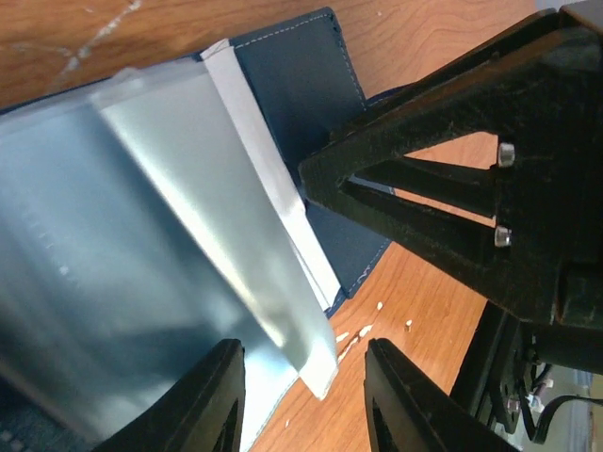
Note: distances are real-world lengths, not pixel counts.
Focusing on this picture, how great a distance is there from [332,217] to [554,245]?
3.09 inches

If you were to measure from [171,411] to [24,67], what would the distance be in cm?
7.7

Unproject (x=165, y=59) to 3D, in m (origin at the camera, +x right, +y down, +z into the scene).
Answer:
(-0.036, -0.046, 0.100)

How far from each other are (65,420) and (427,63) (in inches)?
9.27

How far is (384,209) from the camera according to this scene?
114 millimetres

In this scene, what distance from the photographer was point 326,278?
0.144 metres

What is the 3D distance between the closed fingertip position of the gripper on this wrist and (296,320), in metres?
0.027

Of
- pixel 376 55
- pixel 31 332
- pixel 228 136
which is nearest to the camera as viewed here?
pixel 31 332

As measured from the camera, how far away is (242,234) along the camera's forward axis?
106mm

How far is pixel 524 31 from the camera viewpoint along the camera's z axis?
10.1cm

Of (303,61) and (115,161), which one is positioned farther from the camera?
(303,61)

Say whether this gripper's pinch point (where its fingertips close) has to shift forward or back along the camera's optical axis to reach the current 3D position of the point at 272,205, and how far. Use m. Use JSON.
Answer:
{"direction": "forward", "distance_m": 0.025}

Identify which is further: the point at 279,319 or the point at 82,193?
the point at 279,319

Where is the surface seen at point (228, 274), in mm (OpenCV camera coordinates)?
(-19, 13, 102)

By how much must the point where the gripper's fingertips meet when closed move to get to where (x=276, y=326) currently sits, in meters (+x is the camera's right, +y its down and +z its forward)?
(-0.008, -0.004, 0.019)

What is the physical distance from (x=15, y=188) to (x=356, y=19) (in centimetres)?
15.3

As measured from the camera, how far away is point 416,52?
0.209 meters

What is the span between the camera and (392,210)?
0.113 meters

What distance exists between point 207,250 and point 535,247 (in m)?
0.080

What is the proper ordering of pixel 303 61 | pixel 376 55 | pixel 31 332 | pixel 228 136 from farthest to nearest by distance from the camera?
pixel 376 55 > pixel 303 61 > pixel 228 136 > pixel 31 332

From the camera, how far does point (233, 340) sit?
0.302ft

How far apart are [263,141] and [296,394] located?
92 millimetres

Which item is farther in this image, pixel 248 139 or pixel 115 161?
pixel 248 139

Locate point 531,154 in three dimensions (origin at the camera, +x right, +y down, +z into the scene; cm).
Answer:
(4.7, -1.5, 7.4)

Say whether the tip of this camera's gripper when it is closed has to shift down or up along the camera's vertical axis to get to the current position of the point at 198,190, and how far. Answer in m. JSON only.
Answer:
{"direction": "up", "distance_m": 0.044}

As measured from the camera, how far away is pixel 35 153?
0.072 m

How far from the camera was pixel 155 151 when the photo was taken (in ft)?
0.287
